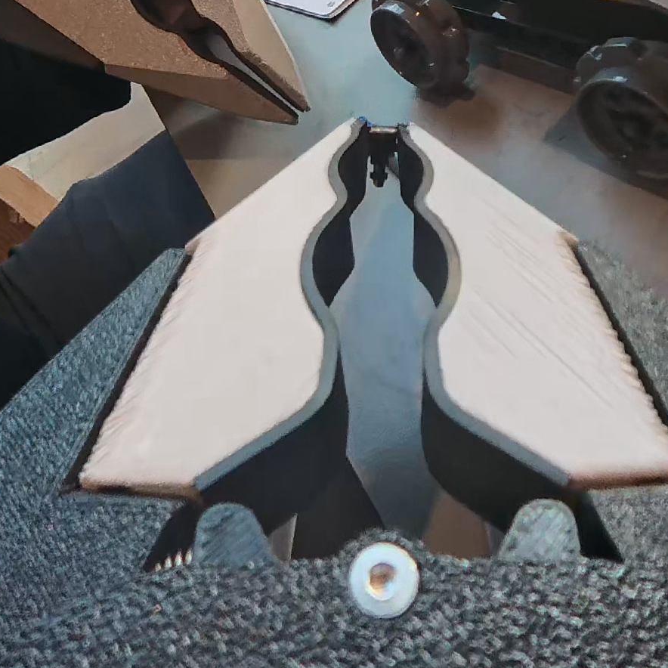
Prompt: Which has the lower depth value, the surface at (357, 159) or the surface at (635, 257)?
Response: the surface at (357, 159)

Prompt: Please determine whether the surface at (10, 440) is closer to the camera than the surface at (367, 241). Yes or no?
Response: yes

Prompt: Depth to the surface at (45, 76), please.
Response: 11.4 inches

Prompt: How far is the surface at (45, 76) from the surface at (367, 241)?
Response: 8.3 inches

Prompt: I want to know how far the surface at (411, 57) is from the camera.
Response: 6.9 inches

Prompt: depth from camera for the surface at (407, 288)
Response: 6.5 inches

